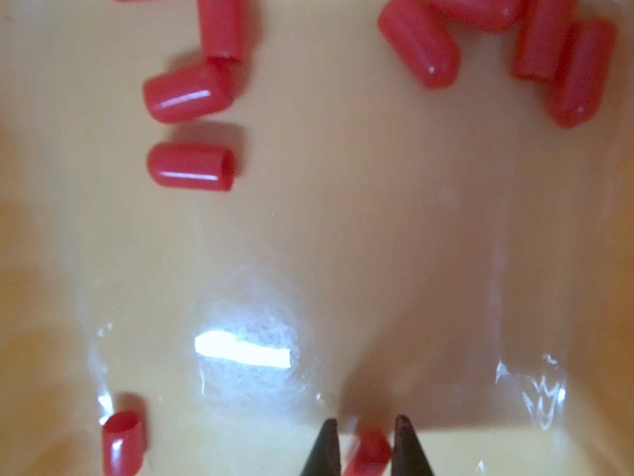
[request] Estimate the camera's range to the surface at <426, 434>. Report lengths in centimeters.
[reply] 10.1
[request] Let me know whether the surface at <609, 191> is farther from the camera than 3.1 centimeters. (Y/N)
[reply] Y
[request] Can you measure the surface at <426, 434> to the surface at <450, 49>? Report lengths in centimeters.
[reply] 9.4
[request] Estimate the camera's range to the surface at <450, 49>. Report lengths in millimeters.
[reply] 68
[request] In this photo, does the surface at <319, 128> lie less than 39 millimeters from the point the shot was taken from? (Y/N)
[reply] N
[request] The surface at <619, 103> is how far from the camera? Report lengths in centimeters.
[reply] 6.8
